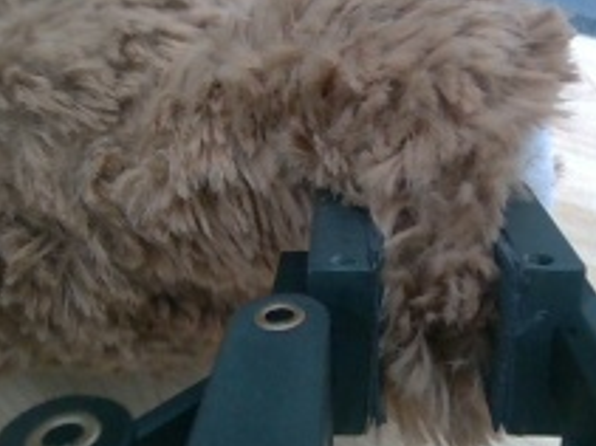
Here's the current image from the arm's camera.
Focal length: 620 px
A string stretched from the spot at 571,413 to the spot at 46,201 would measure 5 inches.
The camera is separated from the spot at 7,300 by 7 inches.
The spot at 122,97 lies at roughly 6 inches from the camera.
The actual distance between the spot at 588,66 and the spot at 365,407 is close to 11 inches.
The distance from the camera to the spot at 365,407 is 3 inches.
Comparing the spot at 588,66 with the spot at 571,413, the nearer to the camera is the spot at 571,413.
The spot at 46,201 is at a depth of 6 inches.
